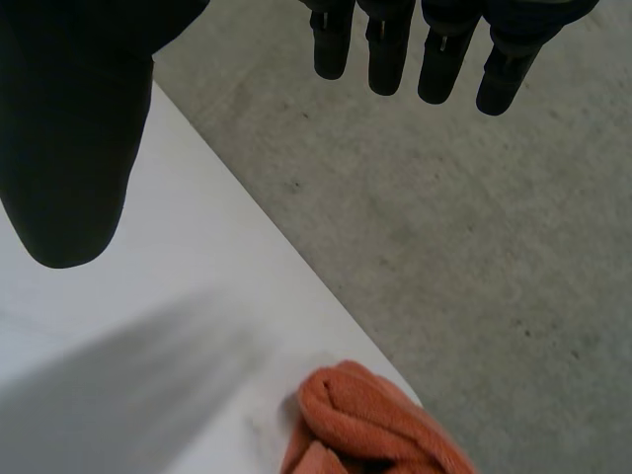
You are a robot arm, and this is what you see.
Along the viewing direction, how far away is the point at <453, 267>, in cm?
63.6 cm
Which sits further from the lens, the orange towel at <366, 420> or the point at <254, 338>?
the point at <254, 338>
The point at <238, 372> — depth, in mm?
343 mm
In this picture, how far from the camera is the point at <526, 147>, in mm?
587 mm
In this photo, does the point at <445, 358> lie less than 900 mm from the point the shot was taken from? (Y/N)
Y
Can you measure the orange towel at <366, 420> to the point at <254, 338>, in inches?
5.6 in
